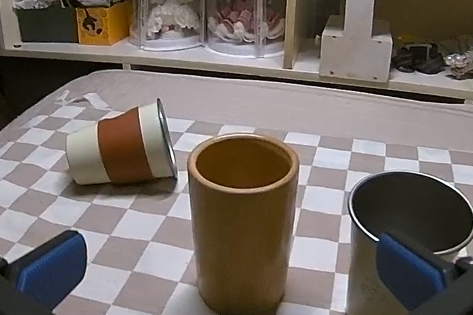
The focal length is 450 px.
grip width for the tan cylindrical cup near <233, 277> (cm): 6.5
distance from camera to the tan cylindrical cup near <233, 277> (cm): 29.8
